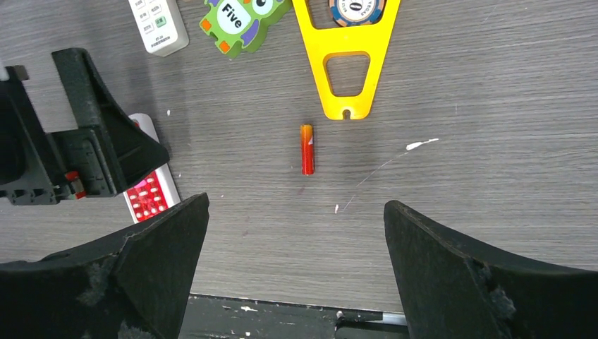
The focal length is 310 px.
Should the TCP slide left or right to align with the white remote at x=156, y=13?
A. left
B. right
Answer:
A
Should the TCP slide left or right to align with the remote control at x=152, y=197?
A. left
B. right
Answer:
A
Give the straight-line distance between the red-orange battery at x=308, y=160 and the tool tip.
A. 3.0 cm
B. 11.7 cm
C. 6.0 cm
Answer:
B
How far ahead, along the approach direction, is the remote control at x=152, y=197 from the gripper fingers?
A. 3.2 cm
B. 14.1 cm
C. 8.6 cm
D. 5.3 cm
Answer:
C
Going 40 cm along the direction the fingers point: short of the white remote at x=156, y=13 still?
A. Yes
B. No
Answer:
B
